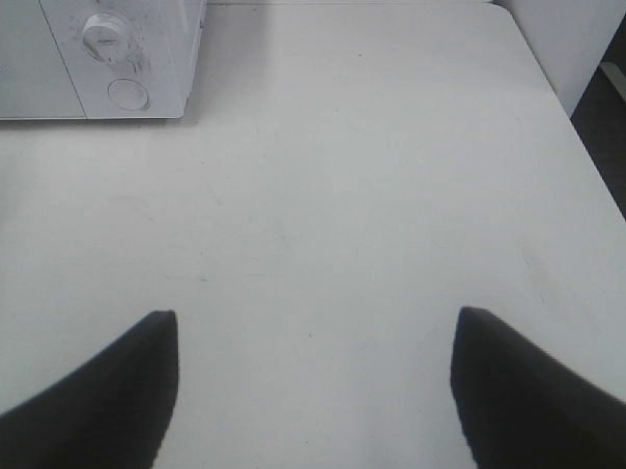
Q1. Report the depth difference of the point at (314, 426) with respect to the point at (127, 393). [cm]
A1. 25.5

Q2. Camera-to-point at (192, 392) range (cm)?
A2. 35.8

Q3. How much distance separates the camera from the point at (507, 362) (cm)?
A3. 9.4

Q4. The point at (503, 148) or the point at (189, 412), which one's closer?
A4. point at (189, 412)

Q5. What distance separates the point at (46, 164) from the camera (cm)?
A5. 48.7

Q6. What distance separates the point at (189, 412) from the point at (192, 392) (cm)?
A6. 1.3

